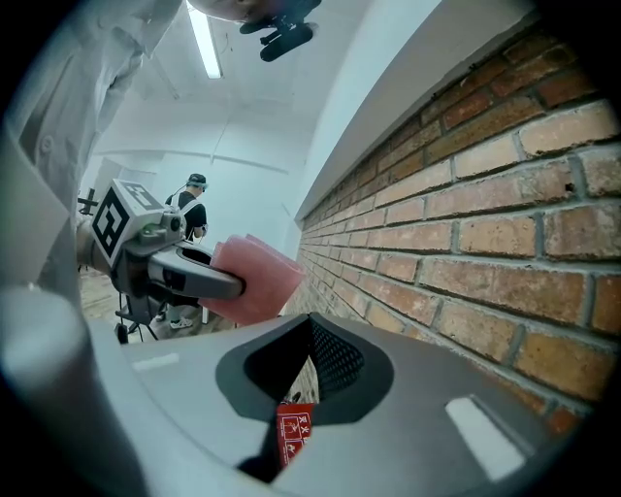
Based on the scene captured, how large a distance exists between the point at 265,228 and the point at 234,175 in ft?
3.130

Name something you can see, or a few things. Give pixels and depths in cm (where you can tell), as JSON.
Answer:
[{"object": "person", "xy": [194, 210]}, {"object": "cloth", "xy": [257, 281], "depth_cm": 16.1}, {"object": "box", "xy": [294, 432]}]

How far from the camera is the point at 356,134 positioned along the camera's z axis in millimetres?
364

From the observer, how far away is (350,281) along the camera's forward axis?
453 millimetres

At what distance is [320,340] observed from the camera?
0.088 meters

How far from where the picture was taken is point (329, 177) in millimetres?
668

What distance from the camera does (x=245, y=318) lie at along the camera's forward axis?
158 mm

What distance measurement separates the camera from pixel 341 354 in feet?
0.228

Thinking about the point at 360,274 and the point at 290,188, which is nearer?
the point at 360,274

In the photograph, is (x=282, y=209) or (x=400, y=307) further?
(x=282, y=209)

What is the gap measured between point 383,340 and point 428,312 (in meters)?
0.200

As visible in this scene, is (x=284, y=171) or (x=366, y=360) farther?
(x=284, y=171)

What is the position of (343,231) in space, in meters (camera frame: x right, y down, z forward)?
(0.139, -0.055, 0.608)

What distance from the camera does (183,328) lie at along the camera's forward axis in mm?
1129

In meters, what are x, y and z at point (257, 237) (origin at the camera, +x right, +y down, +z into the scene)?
(-0.740, -0.101, 1.975)

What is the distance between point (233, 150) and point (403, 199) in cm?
253.4

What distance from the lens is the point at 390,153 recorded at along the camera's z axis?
36.2cm

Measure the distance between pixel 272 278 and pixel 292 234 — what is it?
1.855 m
